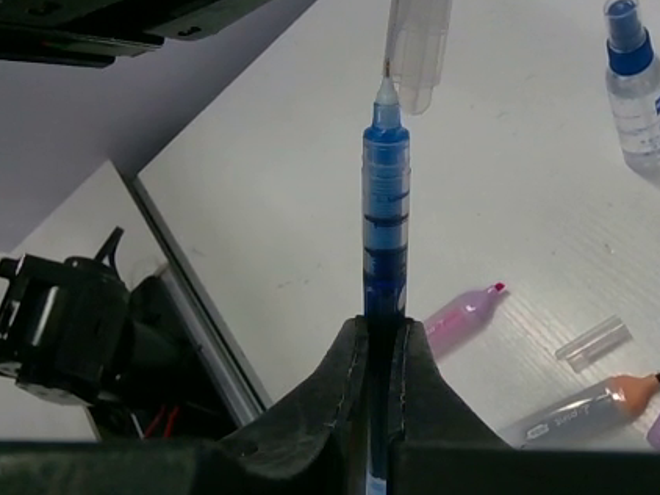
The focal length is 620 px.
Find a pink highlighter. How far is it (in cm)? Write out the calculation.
Location: (466, 315)
Endpoints: (453, 299), (476, 331)
Size in the image = √((476 - 453)² + (331 - 299)²) = 39 px
Physical size ≈ 2.6 cm
Distance from the camera = focal length · physical size / size in the image = 620 · 2.6 / 39 = 41.3 cm
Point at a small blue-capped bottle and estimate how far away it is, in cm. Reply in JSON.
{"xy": [637, 80], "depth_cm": 33.2}
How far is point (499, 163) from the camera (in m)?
0.453
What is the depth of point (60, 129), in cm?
62.3
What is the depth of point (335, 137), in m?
0.539
